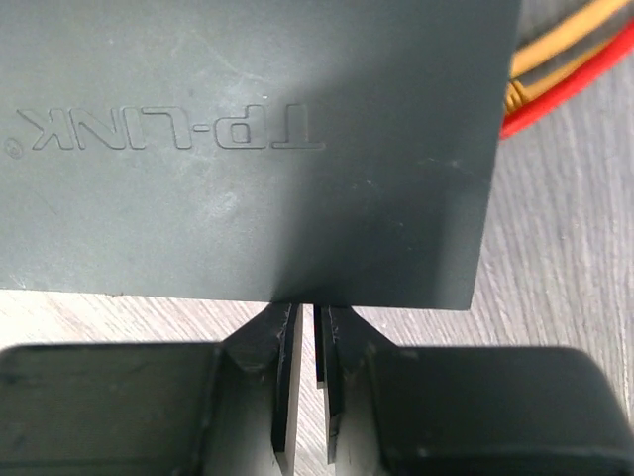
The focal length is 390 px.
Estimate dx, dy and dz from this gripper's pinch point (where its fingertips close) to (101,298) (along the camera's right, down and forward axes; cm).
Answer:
(-9.9, 1.1, 3.1)

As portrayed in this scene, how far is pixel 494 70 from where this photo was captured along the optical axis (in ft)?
0.28

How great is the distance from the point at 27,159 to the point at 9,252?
0.110 feet

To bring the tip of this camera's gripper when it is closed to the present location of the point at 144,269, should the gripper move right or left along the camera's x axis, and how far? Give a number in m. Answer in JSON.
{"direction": "left", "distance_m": 0.049}

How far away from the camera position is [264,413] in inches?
2.29

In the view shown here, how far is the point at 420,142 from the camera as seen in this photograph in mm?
92

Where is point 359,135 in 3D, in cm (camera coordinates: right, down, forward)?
(1.0, -2.4, 9.3)

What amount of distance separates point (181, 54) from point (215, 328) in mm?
132

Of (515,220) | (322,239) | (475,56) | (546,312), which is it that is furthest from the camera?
(546,312)

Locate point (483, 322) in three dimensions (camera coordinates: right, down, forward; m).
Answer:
(0.075, 0.039, 0.175)

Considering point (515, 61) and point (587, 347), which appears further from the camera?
point (587, 347)

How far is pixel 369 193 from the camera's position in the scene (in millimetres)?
99

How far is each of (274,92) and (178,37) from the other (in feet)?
0.08

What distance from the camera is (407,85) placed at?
87 mm

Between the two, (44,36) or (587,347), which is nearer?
(44,36)

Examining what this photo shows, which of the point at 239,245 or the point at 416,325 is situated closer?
the point at 239,245

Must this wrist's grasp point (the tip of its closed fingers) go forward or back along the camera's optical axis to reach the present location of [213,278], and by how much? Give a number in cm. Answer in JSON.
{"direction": "back", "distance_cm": 3.5}

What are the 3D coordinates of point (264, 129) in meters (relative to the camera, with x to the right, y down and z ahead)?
(-0.013, -0.026, 0.094)

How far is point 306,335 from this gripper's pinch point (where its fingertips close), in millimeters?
40

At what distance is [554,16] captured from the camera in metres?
0.11

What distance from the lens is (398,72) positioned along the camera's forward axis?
0.09m

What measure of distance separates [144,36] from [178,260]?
58mm

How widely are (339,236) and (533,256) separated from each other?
9.3 cm

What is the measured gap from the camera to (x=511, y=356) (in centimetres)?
3.4

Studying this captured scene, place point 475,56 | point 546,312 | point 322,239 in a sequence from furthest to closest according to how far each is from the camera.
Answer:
point 546,312 > point 322,239 > point 475,56

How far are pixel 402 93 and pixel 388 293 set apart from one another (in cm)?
5.4

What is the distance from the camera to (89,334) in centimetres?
19.6
